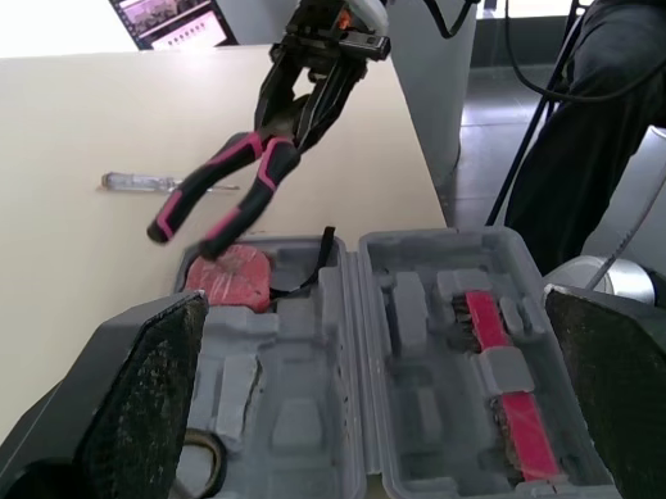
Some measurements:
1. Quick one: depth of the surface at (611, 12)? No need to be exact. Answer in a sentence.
Along the camera's viewing axis, the surface at (611, 12) is 872 mm out.
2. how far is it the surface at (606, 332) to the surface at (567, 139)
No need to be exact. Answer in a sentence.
distance from the surface at (606, 332) to the surface at (567, 139) is roughly 867 mm
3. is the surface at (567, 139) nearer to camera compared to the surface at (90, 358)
nope
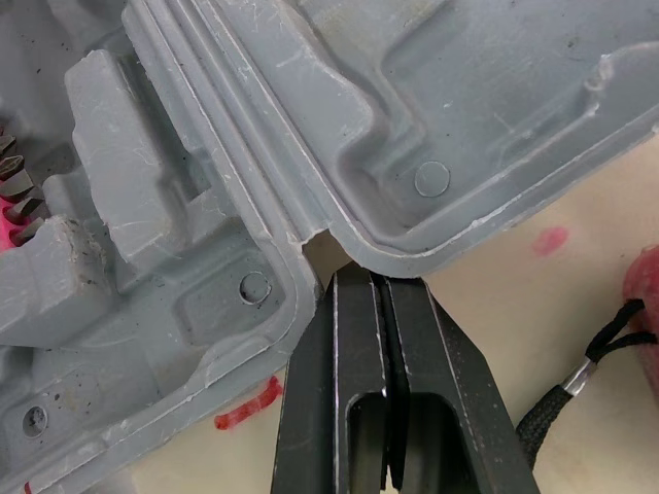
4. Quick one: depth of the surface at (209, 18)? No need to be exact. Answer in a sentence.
Along the camera's viewing axis, the surface at (209, 18) is 106 mm out.
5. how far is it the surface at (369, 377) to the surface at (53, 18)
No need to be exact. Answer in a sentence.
distance from the surface at (369, 377) to the surface at (53, 18) is roughly 169 mm
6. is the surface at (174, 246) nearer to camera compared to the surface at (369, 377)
nope
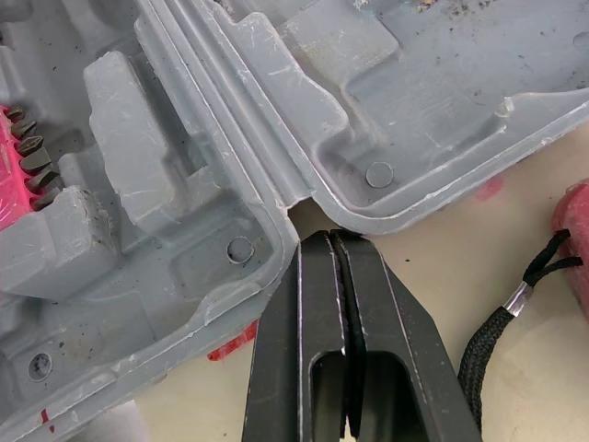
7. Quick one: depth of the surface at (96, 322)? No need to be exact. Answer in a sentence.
Along the camera's viewing axis, the surface at (96, 322) is 110 mm out.
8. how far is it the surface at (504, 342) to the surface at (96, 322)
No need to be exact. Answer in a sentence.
distance from the surface at (504, 342) to the surface at (96, 322) is roughly 121 mm
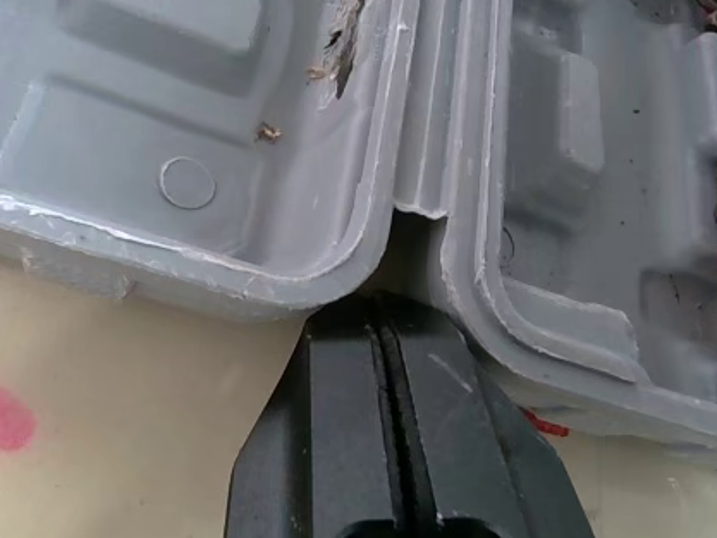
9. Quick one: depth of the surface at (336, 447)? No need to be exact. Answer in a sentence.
Along the camera's viewing axis, the surface at (336, 447) is 63 mm out.
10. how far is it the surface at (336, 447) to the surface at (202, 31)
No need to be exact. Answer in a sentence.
distance from the surface at (336, 447) to the surface at (202, 31) is roughly 70 mm
